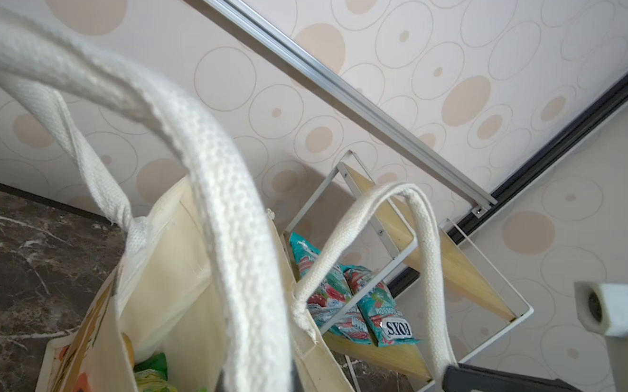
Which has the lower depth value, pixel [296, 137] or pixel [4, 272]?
Pixel [4, 272].

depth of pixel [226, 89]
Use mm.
519 mm.

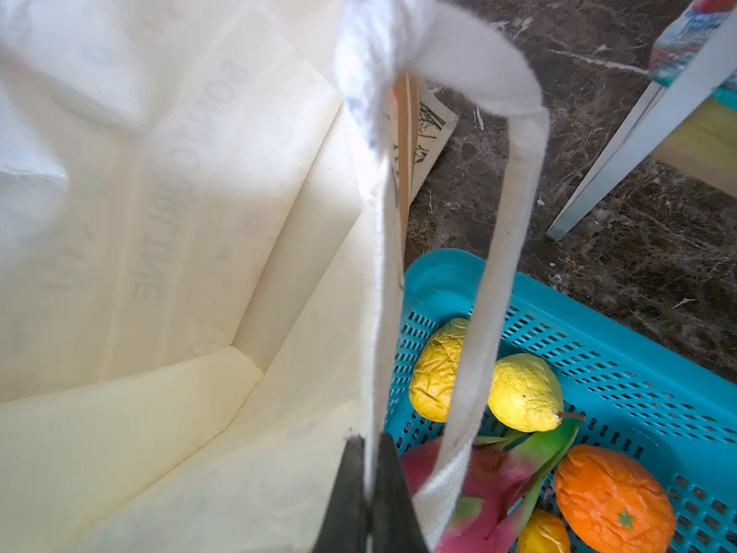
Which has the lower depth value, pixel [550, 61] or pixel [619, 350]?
Pixel [619, 350].

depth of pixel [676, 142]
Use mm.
139 mm.

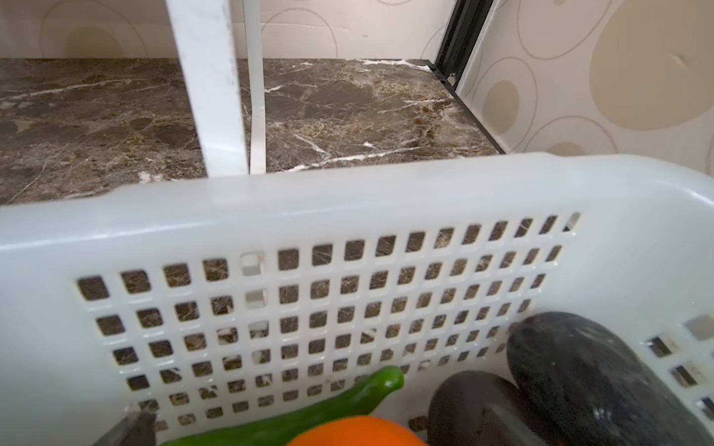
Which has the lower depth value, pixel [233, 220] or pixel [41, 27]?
Pixel [233, 220].

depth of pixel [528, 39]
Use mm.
383 mm.

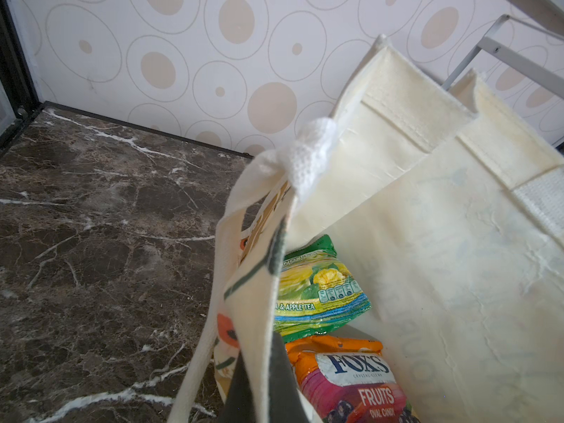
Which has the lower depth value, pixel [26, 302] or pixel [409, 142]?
Pixel [409, 142].

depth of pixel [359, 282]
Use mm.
302 mm.

